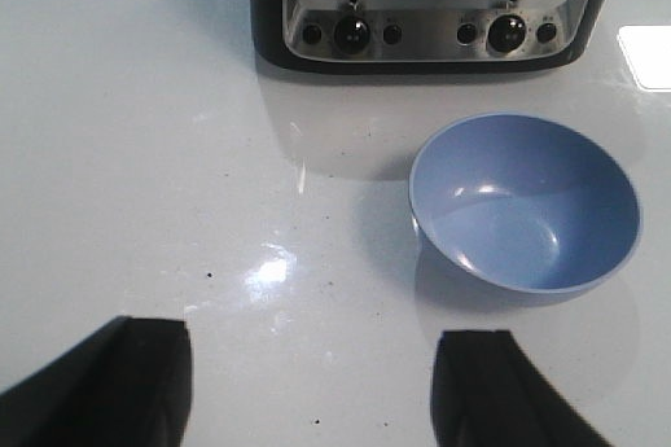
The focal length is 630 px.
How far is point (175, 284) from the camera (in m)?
0.405
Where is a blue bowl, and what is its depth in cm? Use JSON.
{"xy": [527, 205], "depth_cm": 43.3}
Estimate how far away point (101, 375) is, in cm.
9.5
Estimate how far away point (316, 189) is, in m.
0.450
